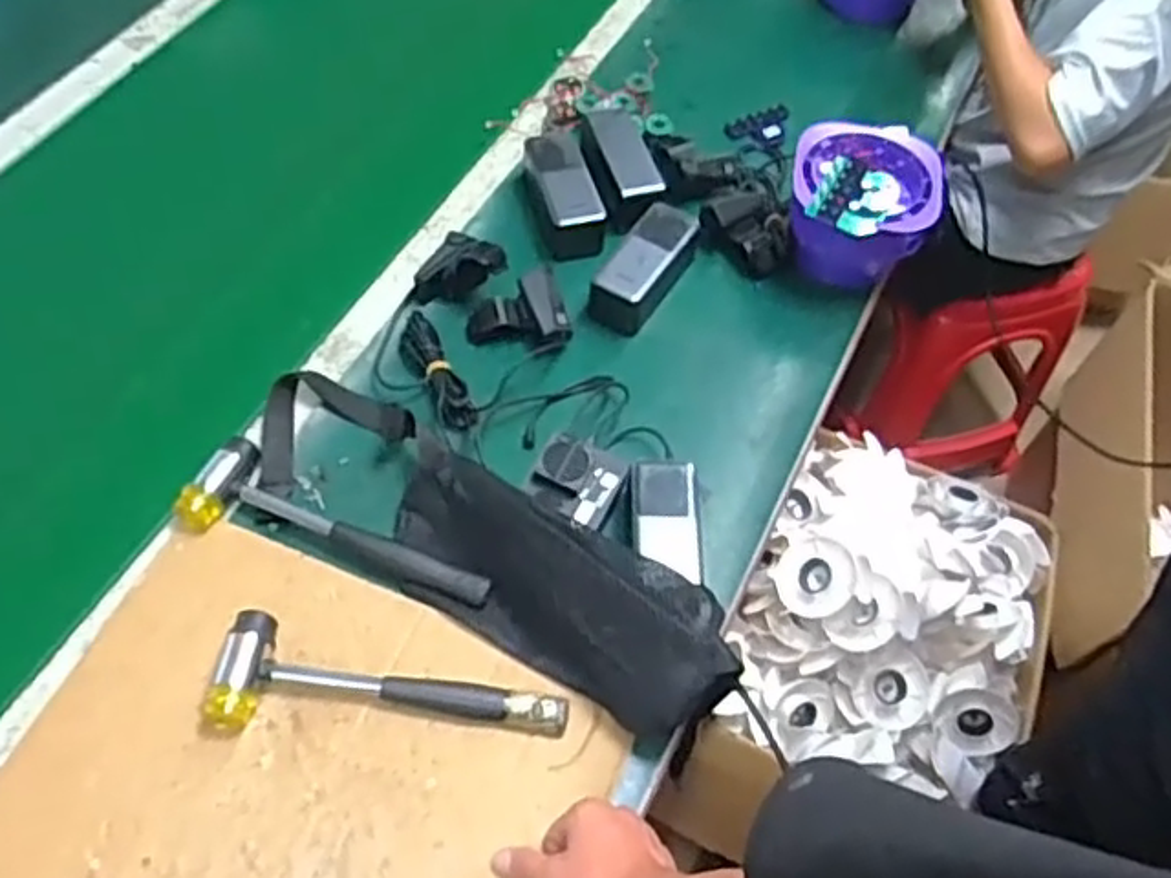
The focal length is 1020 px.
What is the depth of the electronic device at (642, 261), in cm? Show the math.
Edge pixels: (687, 211), (601, 326)
True size ≈ 13.7 cm
Apparent size = √((687 − 601)² + (326 − 211)²) = 144 px
Depth = focal length × true size / apparent size = 1020 × 13.7 / 144 = 97.0 cm
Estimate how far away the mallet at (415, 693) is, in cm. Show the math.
Edge pixels: (204, 696), (567, 701)
True size ≈ 26.0 cm
Apparent size = √((567 − 204)² + (701 − 696)²) = 363 px
Depth = focal length × true size / apparent size = 1020 × 26.0 / 363 = 73.1 cm
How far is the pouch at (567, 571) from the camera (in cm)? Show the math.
Edge pixels: (398, 508), (727, 694)
True size ≈ 28.0 cm
Apparent size = √((727 − 398)² + (694 − 508)²) = 378 px
Depth = focal length × true size / apparent size = 1020 × 28.0 / 378 = 75.6 cm
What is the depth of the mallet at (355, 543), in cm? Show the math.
Edge pixels: (175, 501), (489, 583)
True size ≈ 25.2 cm
Apparent size = √((489 − 175)² + (583 − 501)²) = 325 px
Depth = focal length × true size / apparent size = 1020 × 25.2 / 325 = 79.1 cm
